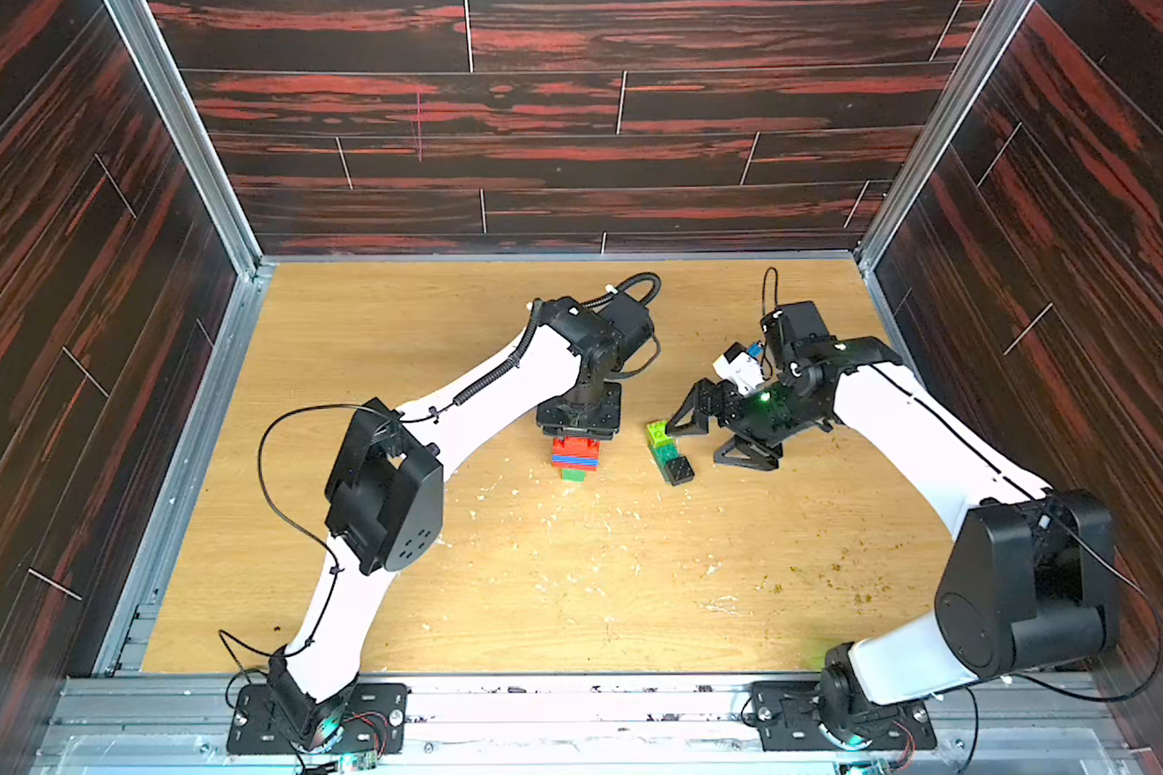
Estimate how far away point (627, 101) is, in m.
0.990
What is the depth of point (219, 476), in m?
0.954
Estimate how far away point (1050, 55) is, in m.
0.825
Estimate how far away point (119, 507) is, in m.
0.883
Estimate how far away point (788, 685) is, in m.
0.766
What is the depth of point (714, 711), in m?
0.765
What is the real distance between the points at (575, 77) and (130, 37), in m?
0.622
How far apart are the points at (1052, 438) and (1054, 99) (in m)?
0.430
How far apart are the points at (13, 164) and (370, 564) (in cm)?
58.3
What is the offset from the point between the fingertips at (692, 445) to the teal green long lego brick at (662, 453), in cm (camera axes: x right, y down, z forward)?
-1.6, 3.4, 11.0
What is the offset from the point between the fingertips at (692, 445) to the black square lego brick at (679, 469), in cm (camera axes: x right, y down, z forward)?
0.1, 4.9, 7.3
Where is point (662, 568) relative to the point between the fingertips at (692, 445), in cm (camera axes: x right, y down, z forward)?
-3.4, 17.0, 2.4
